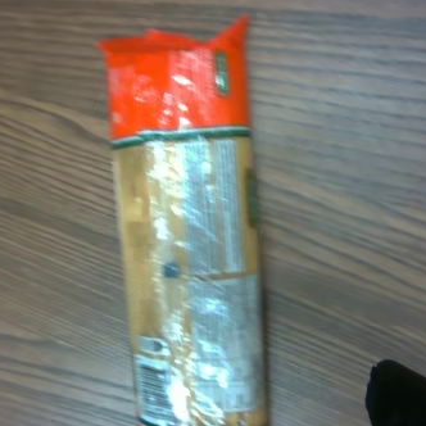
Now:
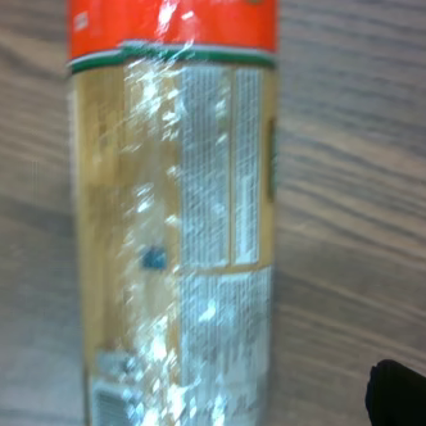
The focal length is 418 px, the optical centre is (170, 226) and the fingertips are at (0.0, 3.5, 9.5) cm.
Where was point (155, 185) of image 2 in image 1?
[167, 220]
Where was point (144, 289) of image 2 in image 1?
[165, 291]
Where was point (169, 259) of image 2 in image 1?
[180, 269]
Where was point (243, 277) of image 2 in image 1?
[232, 282]
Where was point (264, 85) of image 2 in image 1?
[238, 149]
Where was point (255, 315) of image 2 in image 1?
[244, 309]
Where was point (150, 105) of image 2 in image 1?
[160, 169]
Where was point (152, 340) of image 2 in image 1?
[172, 327]
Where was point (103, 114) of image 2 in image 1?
[132, 176]
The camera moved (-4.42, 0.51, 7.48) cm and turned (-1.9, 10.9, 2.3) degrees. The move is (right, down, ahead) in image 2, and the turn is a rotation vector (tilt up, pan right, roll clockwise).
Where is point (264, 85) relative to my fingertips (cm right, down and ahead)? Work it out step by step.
Same point in image 1: (238, 149)
Lens distortion: small
Without the rotation = (238, 149) rotated by (1.9, -10.9, -2.3) degrees = (155, 134)
Shift in x = 155 - 264 = -109 px
Pixels from centre = 155 - 170 = -15 px
Depth = (focal length * move right - pixels from centre * move ahead) / shift = (418 * (-4.42) - (-15) * 7.48) / (-109) = (-1847.56 - (-112.2)) / (-109) = -1735.36 / (-109) = 15.9 cm
Right of the camera = (x - centre x) * depth / focal length = (264 - 170) * 15.9 / 418 = 3.6 cm
Down from the camera = (y - centre y) * depth / focal length = (85 - 226) * 15.9 / 418 = -5.4 cm
Offset = (right, down, depth) - fingertips = (3.6, -5.4, 15.9) - (0.0, 3.5, 9.5) = (3.6, -8.9, 6.4) cm
Would the fingertips close on that exact spot? no
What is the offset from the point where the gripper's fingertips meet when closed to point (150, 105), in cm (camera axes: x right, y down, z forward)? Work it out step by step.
Same point in image 1: (160, 169)
Lens distortion: small
Without the rotation = (160, 169) rotated by (1.9, -10.9, -2.3) degrees = (76, 155)
Shift in x = 76 - 150 = -74 px
Pixels from centre = 76 - 170 = -94 px
Depth = (focal length * move right - pixels from centre * move ahead) / shift = (418 * (-4.42) - (-94) * 7.48) / (-74) = (-1847.56 - (-703.12)) / (-74) = -1144.44 / (-74) = 15.5 cm
Right of the camera = (x - centre x) * depth / focal length = (150 - 170) * 15.5 / 418 = -0.7 cm
Down from the camera = (y - centre y) * depth / focal length = (105 - 226) * 15.5 / 418 = -4.5 cm
Offset = (right, down, depth) - fingertips = (-0.7, -4.5, 15.5) - (0.0, 3.5, 9.5) = (-0.7, -8.0, 6.0) cm
Would the fingertips close on that exact spot? no
